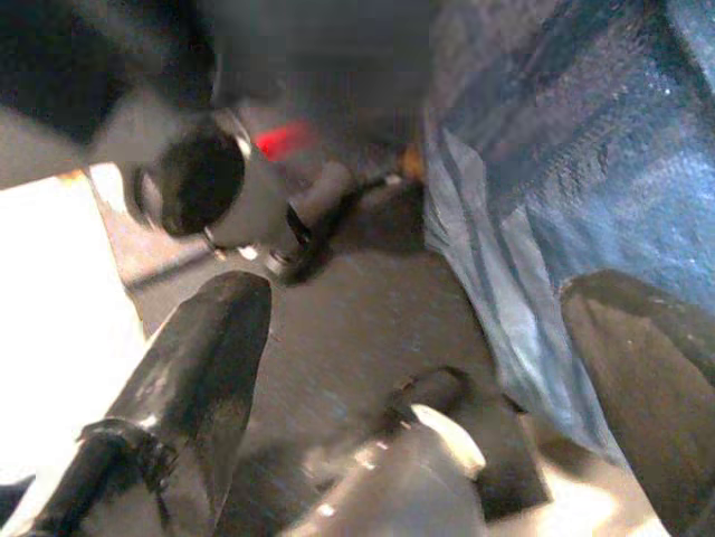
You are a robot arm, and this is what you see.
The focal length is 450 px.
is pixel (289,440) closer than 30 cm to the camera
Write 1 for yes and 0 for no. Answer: 0
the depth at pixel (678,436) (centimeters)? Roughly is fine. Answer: 7 cm
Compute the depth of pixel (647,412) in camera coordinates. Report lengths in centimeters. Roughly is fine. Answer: 7 cm
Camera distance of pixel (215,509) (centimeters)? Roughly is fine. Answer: 7 cm
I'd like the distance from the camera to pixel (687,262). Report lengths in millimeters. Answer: 178 mm
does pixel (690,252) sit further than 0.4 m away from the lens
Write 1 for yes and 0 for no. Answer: 0
